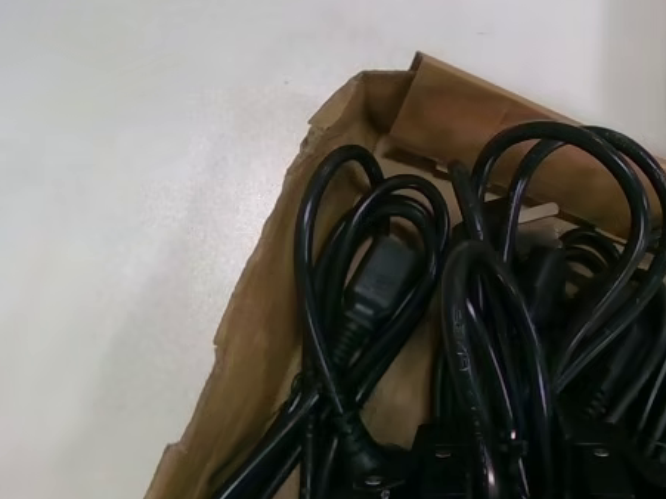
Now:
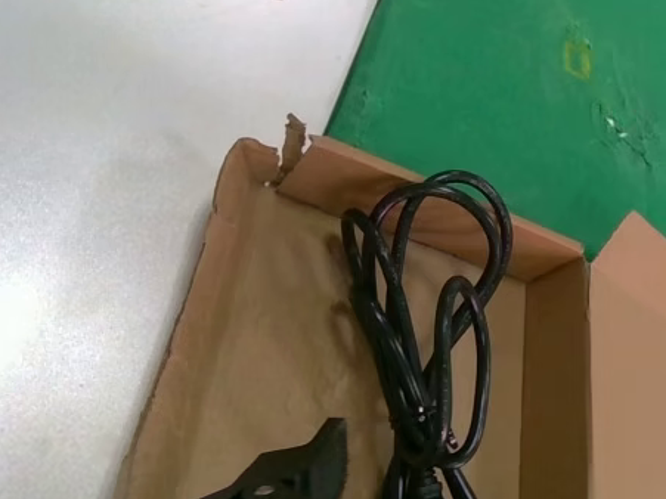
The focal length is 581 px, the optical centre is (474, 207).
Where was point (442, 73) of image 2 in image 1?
out of view
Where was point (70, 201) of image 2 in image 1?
out of view
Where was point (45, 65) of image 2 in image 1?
out of view
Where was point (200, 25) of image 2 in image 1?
out of view
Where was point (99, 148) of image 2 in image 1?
out of view
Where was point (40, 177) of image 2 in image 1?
out of view
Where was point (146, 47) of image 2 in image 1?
out of view
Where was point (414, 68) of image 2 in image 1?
out of view
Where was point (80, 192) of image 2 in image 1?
out of view
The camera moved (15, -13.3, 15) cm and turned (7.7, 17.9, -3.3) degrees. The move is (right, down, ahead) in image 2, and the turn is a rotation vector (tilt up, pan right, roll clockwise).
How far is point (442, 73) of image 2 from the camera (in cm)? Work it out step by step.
In image 1: out of view, so can't triangulate
Depth ≈ 40.4 cm
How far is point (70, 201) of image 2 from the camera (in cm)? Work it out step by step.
In image 1: out of view, so can't triangulate
Depth ≈ 25.2 cm
